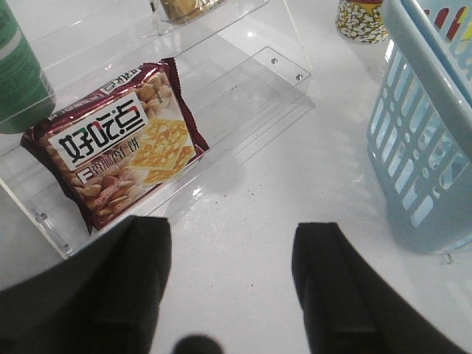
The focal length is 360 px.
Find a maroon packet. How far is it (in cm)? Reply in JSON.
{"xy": [127, 138], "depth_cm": 32.6}
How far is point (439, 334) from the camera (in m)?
0.069
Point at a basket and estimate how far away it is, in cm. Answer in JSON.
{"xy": [420, 127], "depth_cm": 30.3}
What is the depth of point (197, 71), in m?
0.514
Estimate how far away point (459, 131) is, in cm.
22.5
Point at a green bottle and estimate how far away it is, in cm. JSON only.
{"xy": [26, 97], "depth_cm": 29.6}
